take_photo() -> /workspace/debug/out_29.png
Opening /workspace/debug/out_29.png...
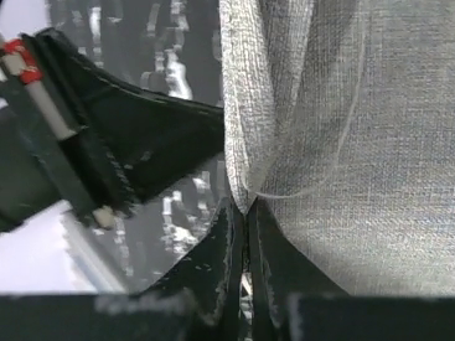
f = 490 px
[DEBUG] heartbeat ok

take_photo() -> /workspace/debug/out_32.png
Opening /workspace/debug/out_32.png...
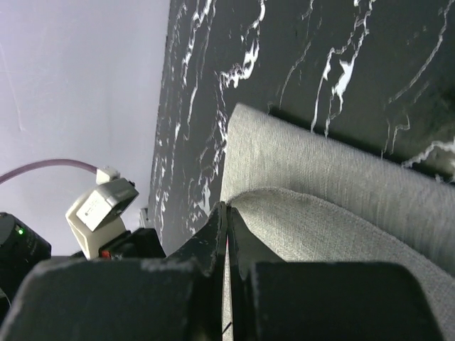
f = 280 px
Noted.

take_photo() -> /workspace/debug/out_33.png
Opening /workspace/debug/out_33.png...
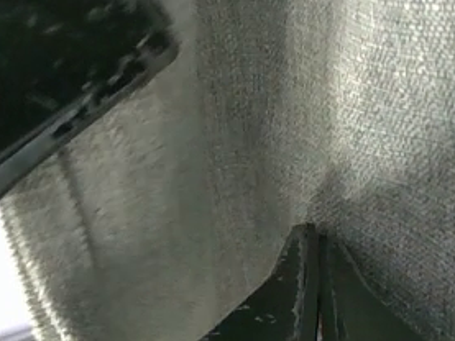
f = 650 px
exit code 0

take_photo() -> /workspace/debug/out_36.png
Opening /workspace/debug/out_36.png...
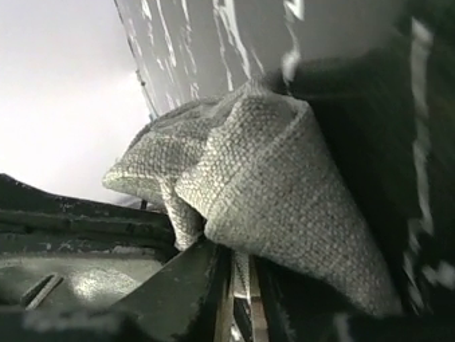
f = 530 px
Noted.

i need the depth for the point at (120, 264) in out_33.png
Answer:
12.2 cm
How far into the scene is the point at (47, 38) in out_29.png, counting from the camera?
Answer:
23.0 cm
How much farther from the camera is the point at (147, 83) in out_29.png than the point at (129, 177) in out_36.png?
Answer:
25.8 cm
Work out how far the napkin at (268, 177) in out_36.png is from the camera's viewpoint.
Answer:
9.4 cm
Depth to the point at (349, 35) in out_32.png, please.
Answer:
12.7 cm
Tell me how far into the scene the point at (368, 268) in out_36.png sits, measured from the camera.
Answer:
9.2 cm
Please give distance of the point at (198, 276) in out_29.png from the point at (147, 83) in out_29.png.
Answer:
31.0 cm
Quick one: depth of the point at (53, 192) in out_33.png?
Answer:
11.0 cm
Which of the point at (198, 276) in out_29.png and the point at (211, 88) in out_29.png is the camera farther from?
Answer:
The point at (211, 88) in out_29.png
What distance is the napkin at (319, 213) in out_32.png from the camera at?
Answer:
12.7 cm
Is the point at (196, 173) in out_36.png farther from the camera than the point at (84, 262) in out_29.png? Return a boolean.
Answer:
False
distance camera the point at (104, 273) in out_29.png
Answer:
65.3 cm
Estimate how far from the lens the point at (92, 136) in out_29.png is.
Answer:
23.9 cm
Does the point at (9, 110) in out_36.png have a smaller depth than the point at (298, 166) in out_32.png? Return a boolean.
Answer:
False
